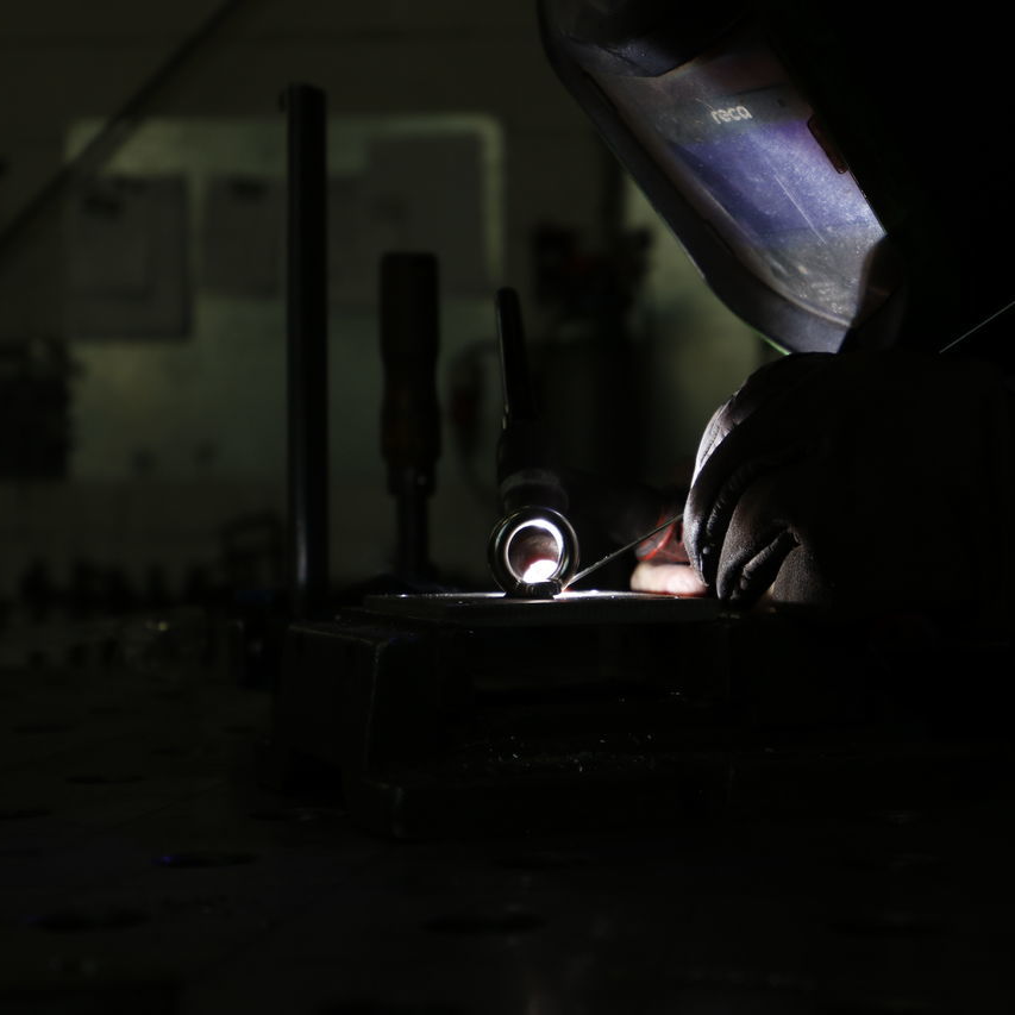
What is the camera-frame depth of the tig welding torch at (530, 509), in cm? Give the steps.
Edge pixels: (512, 288), (512, 596)
Real span across the line of sight ≈ 14.0 cm
Span in the image = 596 − 288 = 308 px
Focal length ≈ 3540 px
Depth = focal length × real span / span in the image = 3540 × 14.0 / 308 = 160.9 cm
